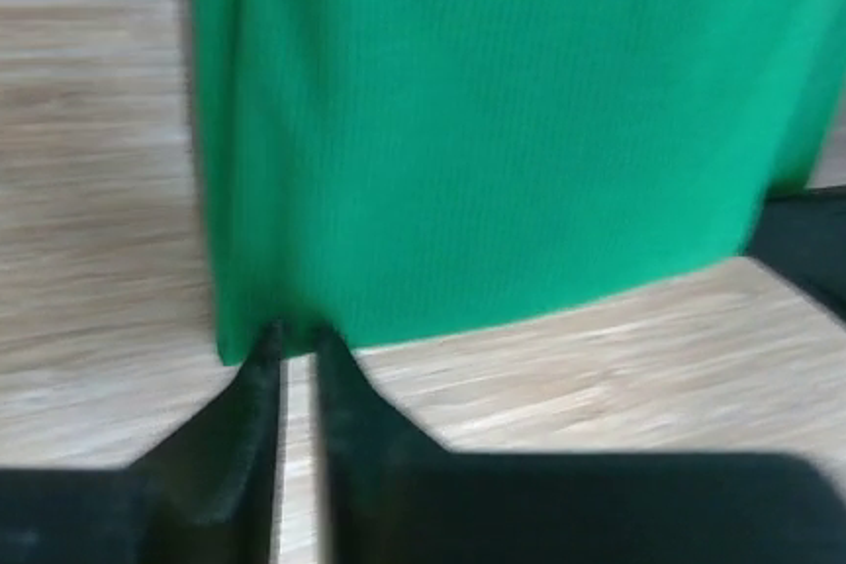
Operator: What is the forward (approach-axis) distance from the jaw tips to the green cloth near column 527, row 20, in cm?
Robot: Approx. 4.7 cm
